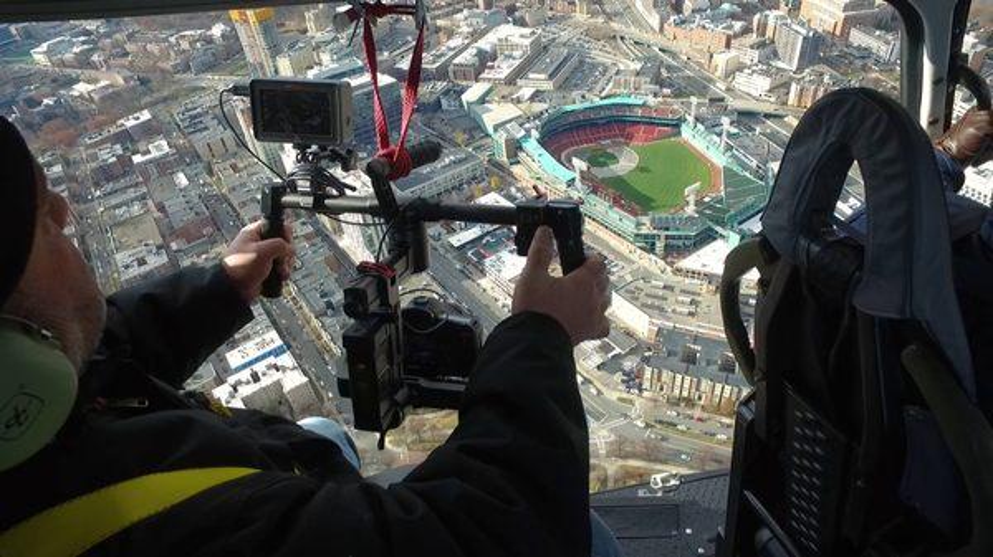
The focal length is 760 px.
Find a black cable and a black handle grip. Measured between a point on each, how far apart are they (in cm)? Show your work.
Black cable: at (239, 136), depth ≈ 116.0 cm
Black handle grip: at (272, 232), depth ≈ 96.9 cm
Difference in the image plane ≈ 19.2 cm
Depth difference = 116.0 − 96.9 = 19.1 cm
Straight-line distance = √(difference in the image plane² + depth difference²) = √(19.2² + 19.1²) = 27.1 cm
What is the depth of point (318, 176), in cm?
91.7
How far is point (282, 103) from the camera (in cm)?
93.4
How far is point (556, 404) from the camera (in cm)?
65.2
